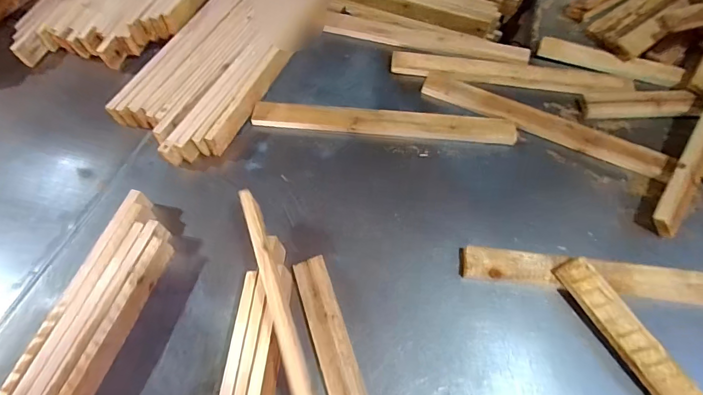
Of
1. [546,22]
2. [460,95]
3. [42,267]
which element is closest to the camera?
[42,267]

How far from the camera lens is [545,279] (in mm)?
609

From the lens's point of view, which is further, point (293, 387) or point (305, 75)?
point (305, 75)

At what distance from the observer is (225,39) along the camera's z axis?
82.5cm

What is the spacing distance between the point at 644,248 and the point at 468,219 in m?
0.304

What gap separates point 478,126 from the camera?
743mm

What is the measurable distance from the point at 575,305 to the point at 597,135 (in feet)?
1.161

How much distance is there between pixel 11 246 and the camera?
0.643 m

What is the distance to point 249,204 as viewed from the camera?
56.8 centimetres

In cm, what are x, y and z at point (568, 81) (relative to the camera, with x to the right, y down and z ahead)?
(47.1, -25.2, 84.2)

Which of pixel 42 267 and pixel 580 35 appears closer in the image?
pixel 42 267

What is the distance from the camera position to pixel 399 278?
612 mm

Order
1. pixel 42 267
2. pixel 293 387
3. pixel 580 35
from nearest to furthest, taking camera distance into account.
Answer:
pixel 293 387 → pixel 42 267 → pixel 580 35

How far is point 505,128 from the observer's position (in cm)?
74.2

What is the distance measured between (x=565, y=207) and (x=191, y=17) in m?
0.861

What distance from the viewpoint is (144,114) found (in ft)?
2.394

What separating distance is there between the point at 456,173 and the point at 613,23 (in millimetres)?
613

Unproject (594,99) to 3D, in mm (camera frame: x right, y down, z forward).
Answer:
(505, -204, 809)

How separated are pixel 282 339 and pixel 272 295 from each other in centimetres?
5.5

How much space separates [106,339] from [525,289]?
1.982ft

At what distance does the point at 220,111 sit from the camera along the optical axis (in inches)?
28.59

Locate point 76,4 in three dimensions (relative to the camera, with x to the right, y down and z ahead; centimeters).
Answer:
(-61.6, -43.4, 87.2)

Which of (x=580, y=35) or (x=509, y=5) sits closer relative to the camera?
(x=580, y=35)
